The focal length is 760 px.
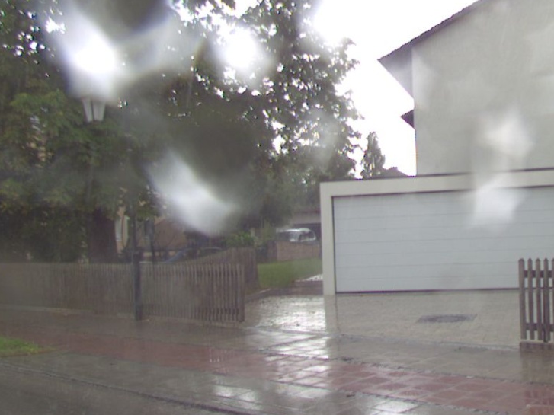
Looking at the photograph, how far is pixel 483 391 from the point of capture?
16276 millimetres

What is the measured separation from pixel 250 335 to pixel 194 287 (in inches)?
80.7

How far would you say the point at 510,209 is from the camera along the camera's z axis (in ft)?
53.7

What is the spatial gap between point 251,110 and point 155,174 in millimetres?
2898

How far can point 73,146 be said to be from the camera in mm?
18019

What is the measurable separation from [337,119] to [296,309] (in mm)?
8883

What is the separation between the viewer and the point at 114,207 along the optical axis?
18.5 metres

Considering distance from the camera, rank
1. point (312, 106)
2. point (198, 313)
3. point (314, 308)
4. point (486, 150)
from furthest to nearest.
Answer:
1. point (486, 150)
2. point (312, 106)
3. point (314, 308)
4. point (198, 313)

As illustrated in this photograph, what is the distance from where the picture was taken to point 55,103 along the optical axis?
16.9 m

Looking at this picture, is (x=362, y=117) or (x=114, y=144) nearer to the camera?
(x=114, y=144)

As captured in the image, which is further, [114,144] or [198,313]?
[114,144]

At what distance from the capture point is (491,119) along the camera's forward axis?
2235 cm

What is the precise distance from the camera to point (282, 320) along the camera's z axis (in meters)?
13.6

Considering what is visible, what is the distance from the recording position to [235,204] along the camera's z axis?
3797 cm

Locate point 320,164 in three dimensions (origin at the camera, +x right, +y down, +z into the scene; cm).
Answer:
(119, -107, 2004)

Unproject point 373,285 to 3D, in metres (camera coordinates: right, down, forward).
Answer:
(2.24, 1.74, 17.37)

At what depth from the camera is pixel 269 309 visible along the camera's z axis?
1585cm

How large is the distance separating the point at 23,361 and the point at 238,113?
10.6 m

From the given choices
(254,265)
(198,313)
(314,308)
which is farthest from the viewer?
(254,265)

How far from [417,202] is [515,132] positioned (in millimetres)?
6675

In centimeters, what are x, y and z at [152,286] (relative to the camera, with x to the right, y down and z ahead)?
(-231, 148, 1486)

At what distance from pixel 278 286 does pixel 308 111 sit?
16.1 ft
